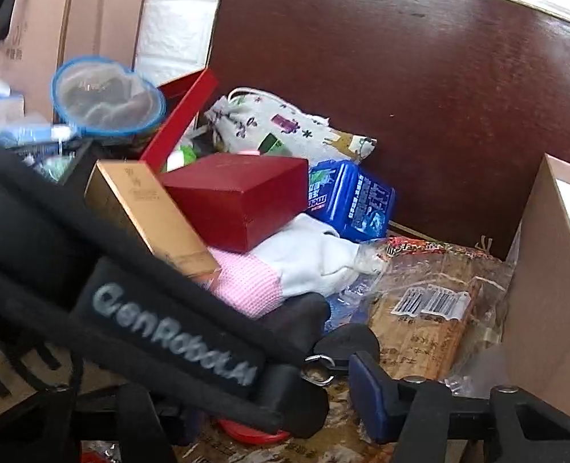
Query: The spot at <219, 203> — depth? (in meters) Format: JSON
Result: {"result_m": 0.203}
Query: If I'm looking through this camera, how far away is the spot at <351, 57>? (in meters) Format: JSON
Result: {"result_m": 0.350}
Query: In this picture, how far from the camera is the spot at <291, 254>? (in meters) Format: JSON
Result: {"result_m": 0.223}
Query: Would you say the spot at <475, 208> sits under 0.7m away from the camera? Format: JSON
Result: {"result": true}
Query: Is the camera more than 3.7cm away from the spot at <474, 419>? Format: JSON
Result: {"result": true}
